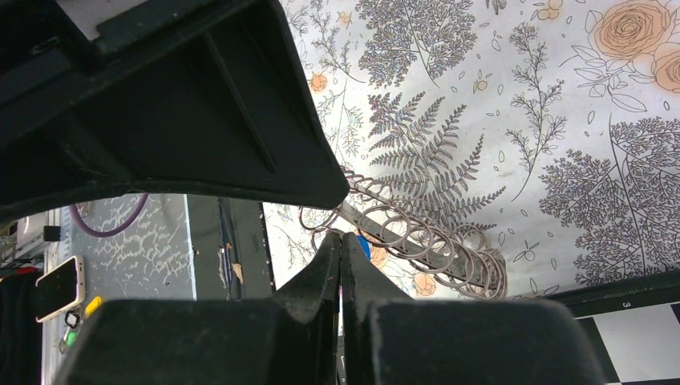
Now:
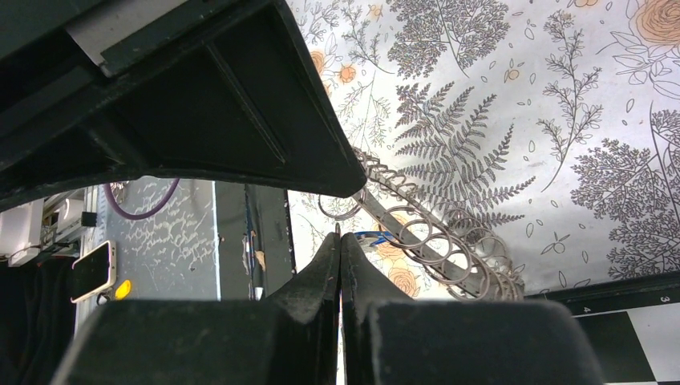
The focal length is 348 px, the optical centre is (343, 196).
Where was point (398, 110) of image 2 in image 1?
[371, 119]
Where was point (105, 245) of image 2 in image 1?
[71, 261]
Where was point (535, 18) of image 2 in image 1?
[501, 29]
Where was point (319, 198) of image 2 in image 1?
[298, 209]
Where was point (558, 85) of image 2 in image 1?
[524, 96]
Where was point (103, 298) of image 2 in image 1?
[72, 316]
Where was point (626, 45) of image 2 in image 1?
[586, 58]
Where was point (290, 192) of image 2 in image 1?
[265, 204]
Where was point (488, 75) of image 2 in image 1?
[458, 86]
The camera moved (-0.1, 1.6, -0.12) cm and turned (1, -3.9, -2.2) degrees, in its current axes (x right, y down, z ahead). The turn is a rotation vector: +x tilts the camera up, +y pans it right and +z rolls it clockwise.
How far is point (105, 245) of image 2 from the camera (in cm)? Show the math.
In image 1: (71, 261)
Lens distortion: small
Corrected for the turn = (71, 261) rotated by (-1, 3.9, 2.2) degrees = (104, 254)
Disparity in y = 254 - 245 = 9 px, too small to triangulate
Depth by eye ≈ 61.2 cm
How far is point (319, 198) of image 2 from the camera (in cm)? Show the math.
In image 1: (298, 209)
Lens distortion: small
Corrected for the turn = (298, 209) rotated by (-1, 3.9, 2.2) degrees = (321, 214)
Disparity in y = 214 - 198 = 16 px
Pixels from centre = 214 - 196 = 18 px
Depth = (focal length · move down - pixels from centre · move ahead) / disparity = (348 · 1.6 - 18 · (-0.12)) / 16 = (556.8 - (-2.16)) / 16 = 558.96 / 16 = 34.9 cm
